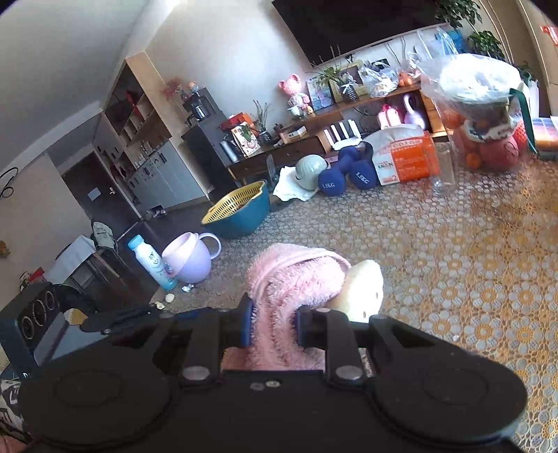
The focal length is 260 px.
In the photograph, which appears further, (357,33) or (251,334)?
(357,33)

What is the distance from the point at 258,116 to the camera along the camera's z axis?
7.757ft

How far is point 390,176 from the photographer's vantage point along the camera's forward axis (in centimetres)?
47.2

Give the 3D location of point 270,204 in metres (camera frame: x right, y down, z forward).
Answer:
(-0.012, -0.090, 0.679)

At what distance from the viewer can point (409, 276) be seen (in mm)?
296

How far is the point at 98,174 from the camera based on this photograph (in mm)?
4209

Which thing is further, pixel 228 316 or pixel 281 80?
pixel 281 80

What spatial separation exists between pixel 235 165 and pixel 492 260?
8.383ft

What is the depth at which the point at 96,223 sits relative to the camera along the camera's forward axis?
286.6 centimetres

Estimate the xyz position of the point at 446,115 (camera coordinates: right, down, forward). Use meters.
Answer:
(0.330, -0.236, 0.378)

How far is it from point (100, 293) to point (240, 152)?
2.55 metres

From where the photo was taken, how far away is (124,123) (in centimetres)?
334.8

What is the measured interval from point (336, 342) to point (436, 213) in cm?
37.6

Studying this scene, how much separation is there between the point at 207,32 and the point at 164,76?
1.00 meters

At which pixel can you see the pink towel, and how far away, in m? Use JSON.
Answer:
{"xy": [292, 278], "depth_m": 0.123}

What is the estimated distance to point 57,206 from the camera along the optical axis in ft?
10.66

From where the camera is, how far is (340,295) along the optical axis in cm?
12.6

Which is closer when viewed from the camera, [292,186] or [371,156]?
[371,156]
